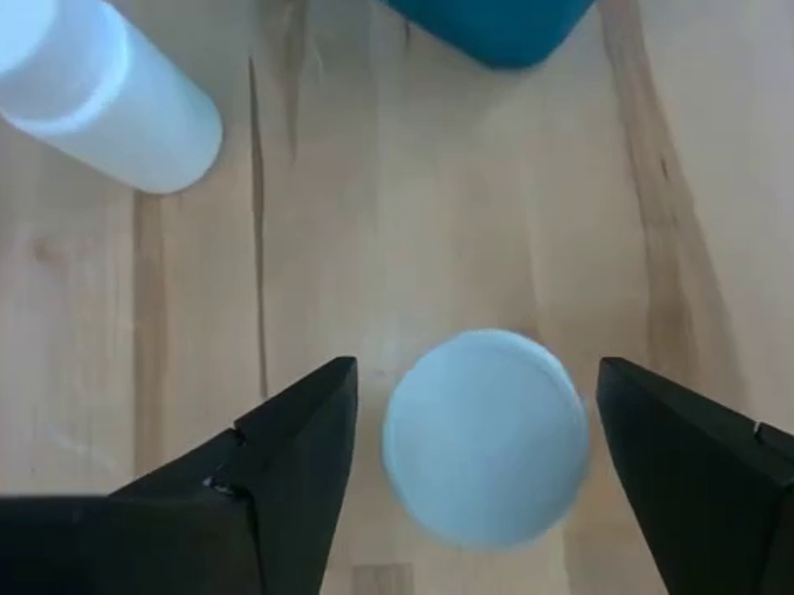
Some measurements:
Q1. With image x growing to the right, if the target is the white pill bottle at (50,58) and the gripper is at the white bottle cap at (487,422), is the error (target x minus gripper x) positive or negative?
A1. negative

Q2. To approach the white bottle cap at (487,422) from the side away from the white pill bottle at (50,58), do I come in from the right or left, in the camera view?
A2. right

